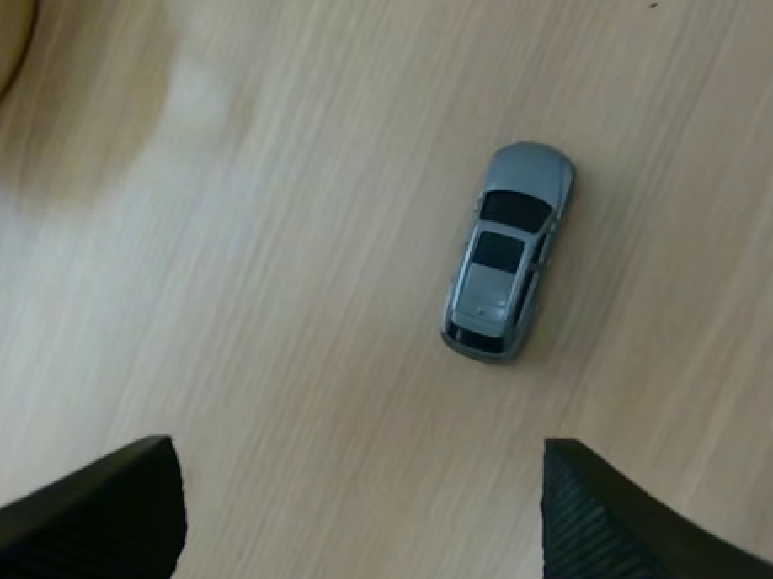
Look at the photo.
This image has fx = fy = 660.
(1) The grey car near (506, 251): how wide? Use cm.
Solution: 2 cm
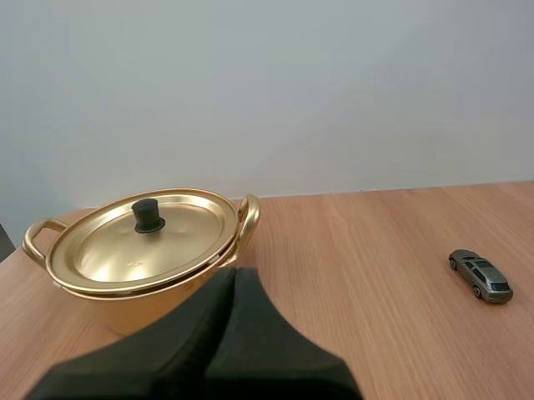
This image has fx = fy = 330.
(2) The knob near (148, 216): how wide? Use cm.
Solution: 2 cm
